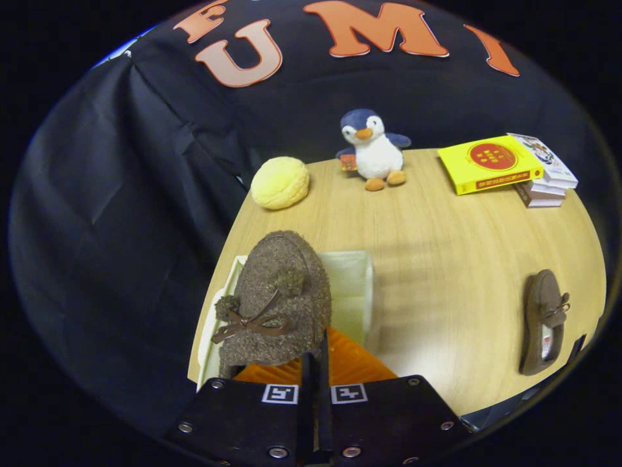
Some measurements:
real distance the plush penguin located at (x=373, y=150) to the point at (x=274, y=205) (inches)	11.3
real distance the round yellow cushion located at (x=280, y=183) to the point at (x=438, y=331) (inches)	19.2
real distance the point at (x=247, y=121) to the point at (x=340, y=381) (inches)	35.7
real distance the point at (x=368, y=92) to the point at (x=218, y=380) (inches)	29.8
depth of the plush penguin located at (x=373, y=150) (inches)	16.8
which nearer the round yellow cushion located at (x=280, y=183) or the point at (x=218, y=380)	point at (x=218, y=380)
